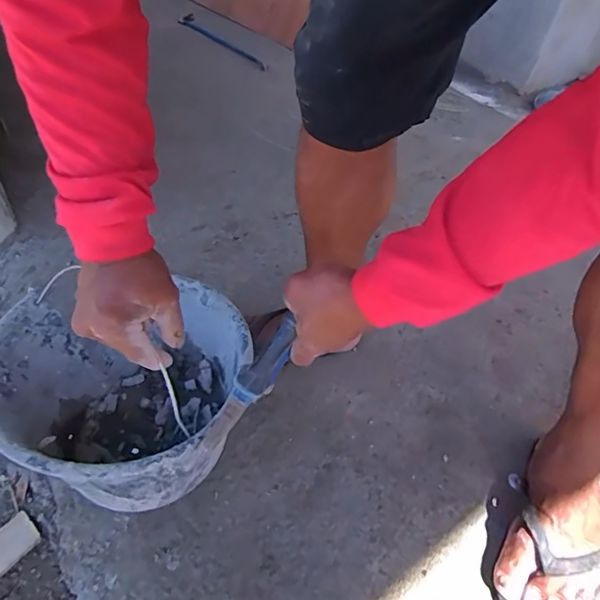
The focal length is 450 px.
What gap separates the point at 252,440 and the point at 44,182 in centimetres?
77.9

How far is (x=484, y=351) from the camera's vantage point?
2.487ft

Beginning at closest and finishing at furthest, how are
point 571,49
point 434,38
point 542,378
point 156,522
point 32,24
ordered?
point 32,24 < point 434,38 < point 156,522 < point 542,378 < point 571,49

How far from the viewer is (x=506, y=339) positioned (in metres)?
0.779

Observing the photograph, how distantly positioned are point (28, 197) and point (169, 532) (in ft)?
2.523

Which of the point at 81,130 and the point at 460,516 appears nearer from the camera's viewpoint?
the point at 81,130

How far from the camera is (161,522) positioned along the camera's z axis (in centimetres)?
54.0

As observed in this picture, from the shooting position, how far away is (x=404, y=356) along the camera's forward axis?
0.734m

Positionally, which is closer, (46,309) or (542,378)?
(46,309)

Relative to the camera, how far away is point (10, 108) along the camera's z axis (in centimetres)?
145.6

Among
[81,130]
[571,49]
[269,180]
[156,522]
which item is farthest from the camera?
[571,49]

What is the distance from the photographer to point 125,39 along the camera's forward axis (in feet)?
0.943

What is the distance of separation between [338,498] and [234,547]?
0.434ft

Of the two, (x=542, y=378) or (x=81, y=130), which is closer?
(x=81, y=130)

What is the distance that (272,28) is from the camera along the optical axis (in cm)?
191.6

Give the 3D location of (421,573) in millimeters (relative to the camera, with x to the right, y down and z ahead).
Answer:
(134, 299, 522)

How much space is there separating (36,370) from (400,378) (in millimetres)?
499

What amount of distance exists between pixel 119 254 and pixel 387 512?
43.7 cm

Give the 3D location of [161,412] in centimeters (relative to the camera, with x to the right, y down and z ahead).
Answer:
(-18.4, 14.6, 61.1)

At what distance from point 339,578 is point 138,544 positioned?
0.738 ft

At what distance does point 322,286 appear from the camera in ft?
1.172

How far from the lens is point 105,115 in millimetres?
300

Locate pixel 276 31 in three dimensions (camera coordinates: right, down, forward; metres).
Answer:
(-0.104, -1.197, 1.914)
